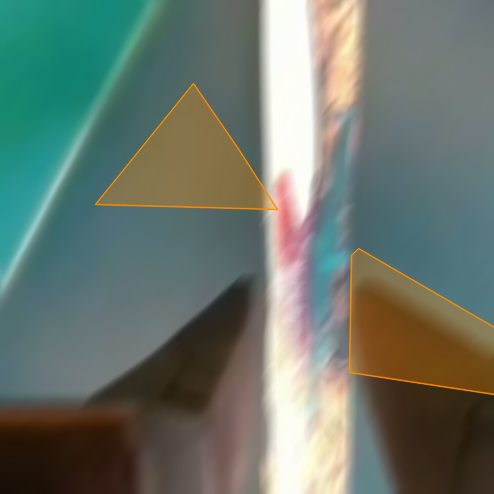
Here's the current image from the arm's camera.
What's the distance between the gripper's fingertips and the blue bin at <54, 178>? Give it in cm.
roughly 7.5 cm
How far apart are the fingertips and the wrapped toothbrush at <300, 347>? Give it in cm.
roughly 1.5 cm
